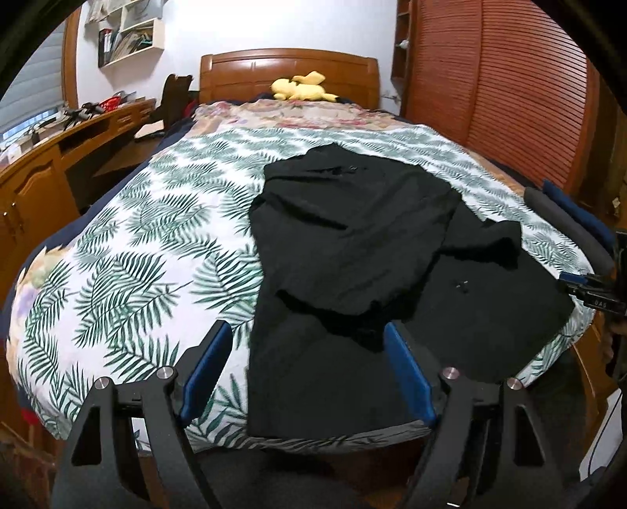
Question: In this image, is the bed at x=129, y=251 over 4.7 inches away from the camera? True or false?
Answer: True.

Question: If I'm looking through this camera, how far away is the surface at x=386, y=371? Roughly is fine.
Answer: Looks like 7 inches.

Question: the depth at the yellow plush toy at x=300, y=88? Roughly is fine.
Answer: Roughly 54 inches from the viewpoint.

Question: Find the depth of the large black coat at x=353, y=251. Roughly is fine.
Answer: Somewhere near 10 inches.

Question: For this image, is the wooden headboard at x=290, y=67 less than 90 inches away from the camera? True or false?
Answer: True.

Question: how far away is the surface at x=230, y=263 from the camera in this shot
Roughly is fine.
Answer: 11 inches.

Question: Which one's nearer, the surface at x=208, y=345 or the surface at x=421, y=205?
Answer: That's the surface at x=208, y=345.

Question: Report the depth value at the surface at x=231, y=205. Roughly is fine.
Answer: The depth is 16 inches.

